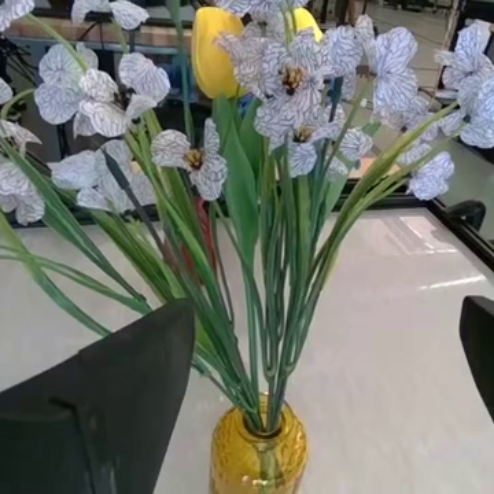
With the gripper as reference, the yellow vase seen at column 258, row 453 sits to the left.
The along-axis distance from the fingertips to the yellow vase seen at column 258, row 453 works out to 4.0 in.
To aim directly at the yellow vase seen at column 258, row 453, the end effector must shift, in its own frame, down.
